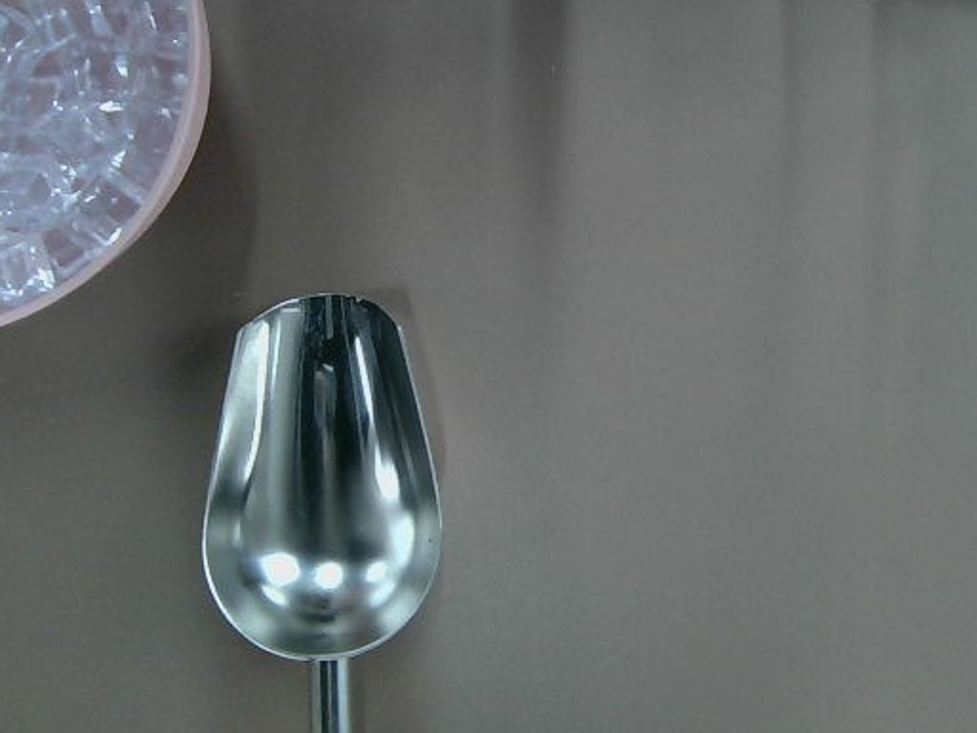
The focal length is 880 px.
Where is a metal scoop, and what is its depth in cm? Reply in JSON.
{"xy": [320, 537], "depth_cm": 36.6}
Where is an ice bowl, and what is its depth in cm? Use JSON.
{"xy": [67, 37], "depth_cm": 33.0}
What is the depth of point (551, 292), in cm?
39.7
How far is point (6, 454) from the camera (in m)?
0.388
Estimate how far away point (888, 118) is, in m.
0.401
